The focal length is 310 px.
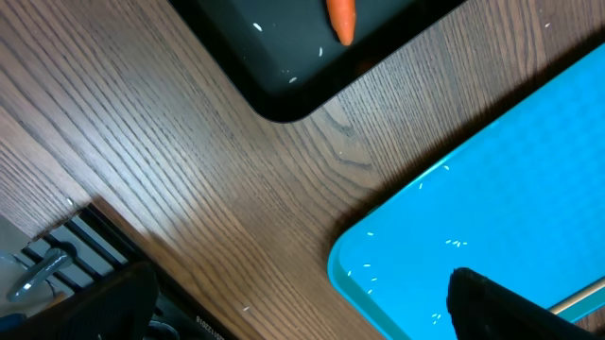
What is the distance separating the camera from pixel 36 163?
219 millimetres

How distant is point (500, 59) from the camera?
9.34 inches

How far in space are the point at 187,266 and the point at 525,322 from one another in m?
0.26

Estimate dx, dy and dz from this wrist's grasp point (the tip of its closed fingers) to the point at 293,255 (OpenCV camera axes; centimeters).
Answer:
(-0.8, 4.5, 18.9)

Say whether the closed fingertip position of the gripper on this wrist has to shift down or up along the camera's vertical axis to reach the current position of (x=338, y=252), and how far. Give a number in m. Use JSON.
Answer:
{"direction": "down", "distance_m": 0.041}

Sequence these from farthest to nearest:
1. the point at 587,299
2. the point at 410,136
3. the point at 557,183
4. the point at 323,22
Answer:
the point at 587,299, the point at 557,183, the point at 410,136, the point at 323,22

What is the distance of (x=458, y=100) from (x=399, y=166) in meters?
0.07

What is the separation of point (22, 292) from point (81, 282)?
0.112 ft

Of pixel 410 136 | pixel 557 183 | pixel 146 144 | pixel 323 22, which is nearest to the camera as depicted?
pixel 323 22

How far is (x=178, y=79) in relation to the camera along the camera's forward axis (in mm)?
211

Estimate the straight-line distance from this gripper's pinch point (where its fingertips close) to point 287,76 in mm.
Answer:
158

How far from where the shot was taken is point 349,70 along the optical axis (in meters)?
0.21

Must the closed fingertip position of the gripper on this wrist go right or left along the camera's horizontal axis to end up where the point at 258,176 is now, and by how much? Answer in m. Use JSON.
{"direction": "left", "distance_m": 0.035}

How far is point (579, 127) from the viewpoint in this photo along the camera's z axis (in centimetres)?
26.9

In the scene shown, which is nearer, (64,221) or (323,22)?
(323,22)

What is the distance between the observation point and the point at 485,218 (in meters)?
0.29

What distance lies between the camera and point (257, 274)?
288mm

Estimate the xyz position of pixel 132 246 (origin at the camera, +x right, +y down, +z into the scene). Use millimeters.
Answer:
(-142, 63, 254)

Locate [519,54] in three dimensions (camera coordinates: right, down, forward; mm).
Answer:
(169, -91, 238)

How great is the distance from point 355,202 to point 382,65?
0.12 meters

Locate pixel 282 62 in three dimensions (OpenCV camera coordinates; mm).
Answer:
(-15, -75, 213)

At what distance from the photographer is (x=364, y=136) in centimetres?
24.7

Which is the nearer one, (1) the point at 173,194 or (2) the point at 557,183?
(1) the point at 173,194

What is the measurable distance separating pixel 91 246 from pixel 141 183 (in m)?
0.06

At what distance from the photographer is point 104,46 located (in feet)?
0.65

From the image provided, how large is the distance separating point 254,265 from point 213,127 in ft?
0.44

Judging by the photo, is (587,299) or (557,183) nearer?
(557,183)
